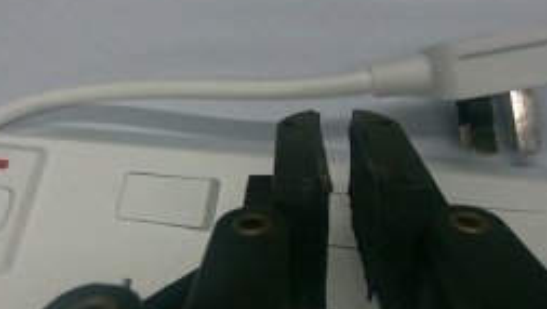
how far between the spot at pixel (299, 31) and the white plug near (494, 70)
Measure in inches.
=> Estimated: 3.0 inches.
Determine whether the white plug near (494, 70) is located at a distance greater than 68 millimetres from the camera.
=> yes
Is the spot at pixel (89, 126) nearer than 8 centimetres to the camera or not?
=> no
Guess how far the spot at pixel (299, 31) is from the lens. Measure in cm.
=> 17.4 centimetres or so.
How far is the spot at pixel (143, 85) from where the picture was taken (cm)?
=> Approximately 15.7 centimetres.
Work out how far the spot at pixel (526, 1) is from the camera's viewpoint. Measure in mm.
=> That's 156 millimetres.
